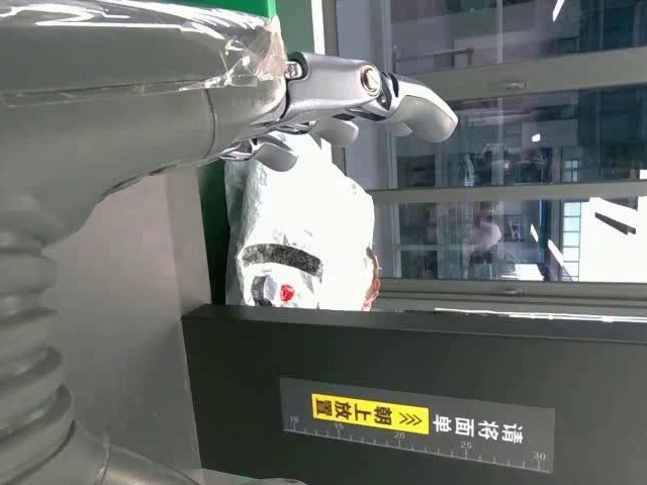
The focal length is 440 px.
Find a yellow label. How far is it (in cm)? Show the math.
Pixel: (334, 408)
Edge pixels: (311, 405), (428, 421)
Size in the image = √((428 - 311)² + (421 - 405)²) = 118 px
Actual size ≈ 9.3 cm
Distance from the camera = focal length × actual size / size in the image = 440 × 9.3 / 118 = 34.7 cm
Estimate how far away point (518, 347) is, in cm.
28.8
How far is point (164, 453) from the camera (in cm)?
34.9
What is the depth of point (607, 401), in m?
0.274
